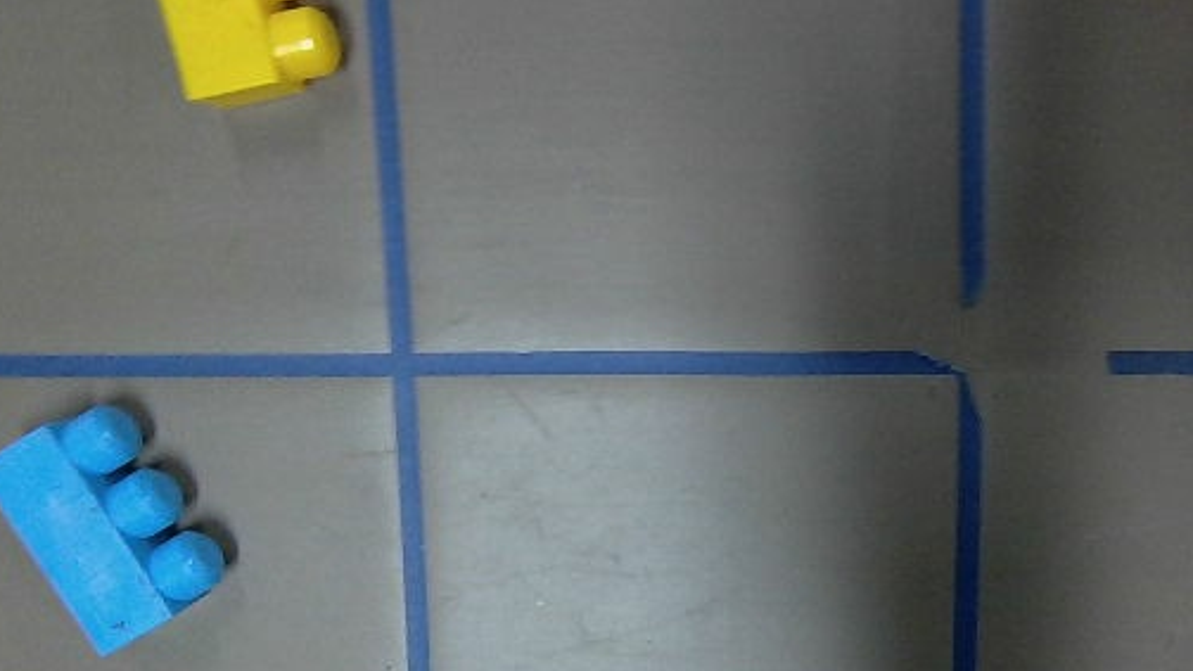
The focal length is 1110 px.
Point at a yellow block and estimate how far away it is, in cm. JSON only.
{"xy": [245, 48], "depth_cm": 42.9}
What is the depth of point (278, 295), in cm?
46.9
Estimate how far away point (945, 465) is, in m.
0.469
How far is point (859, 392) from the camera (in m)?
0.465
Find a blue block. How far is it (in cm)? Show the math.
Pixel: (93, 522)
Edges: (42, 428), (168, 617)
Size in the image = sqrt((168 - 42)**2 + (617 - 428)**2) = 227 px
True size ~ 9.1 cm
Distance = focal length * true size / size in the image = 1110 * 9.1 / 227 = 44.5 cm
